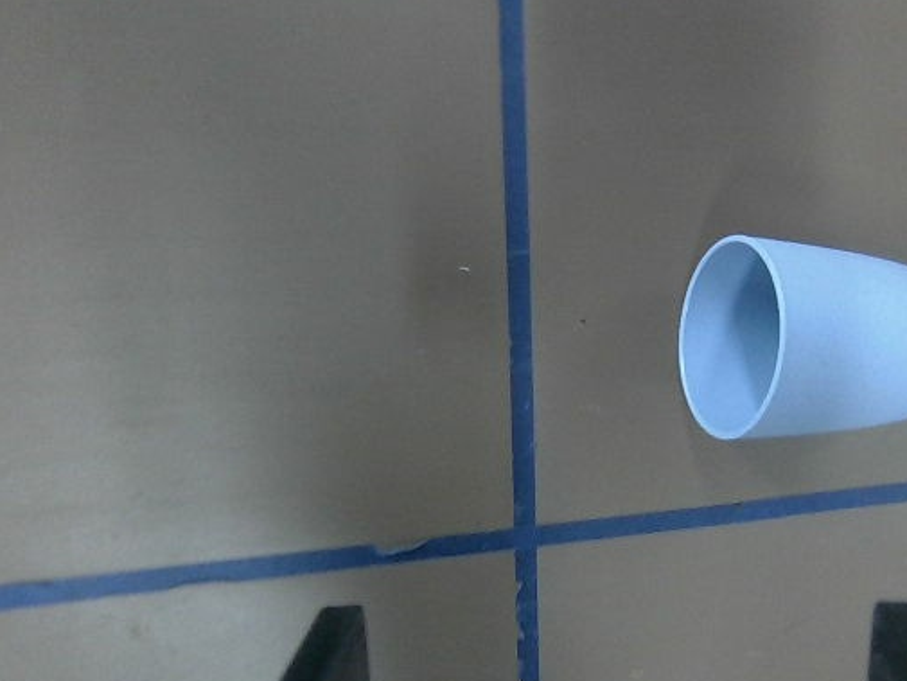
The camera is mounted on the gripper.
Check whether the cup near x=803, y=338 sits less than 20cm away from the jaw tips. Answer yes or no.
Yes
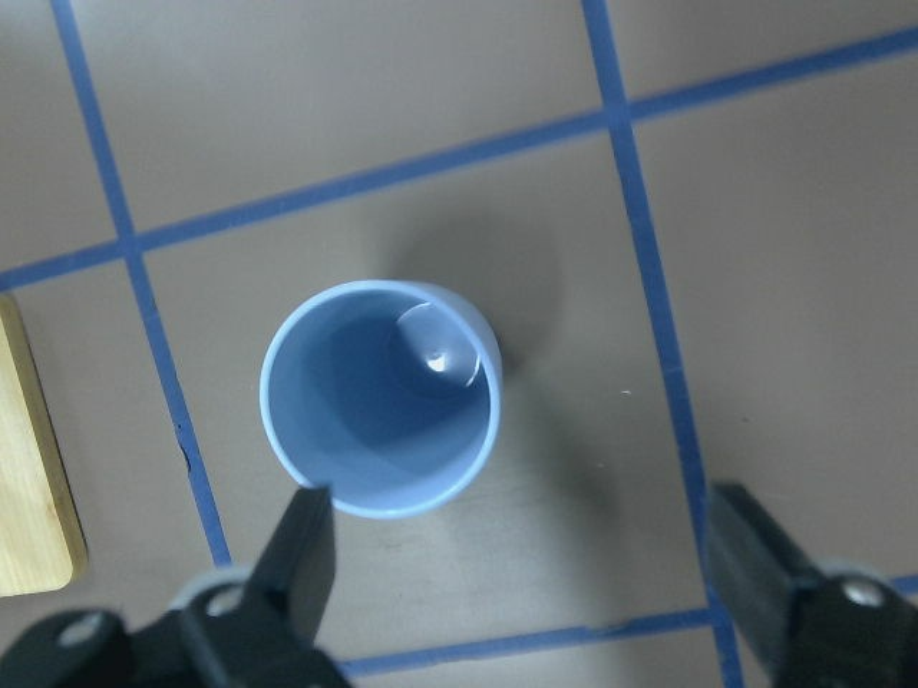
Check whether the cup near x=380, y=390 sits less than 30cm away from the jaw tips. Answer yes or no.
Yes
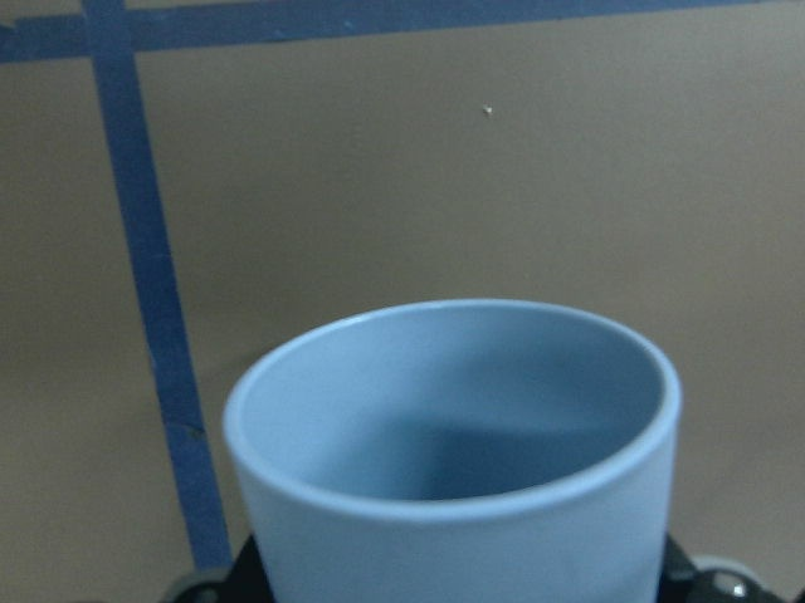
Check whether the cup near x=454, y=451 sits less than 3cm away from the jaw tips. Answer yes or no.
Yes
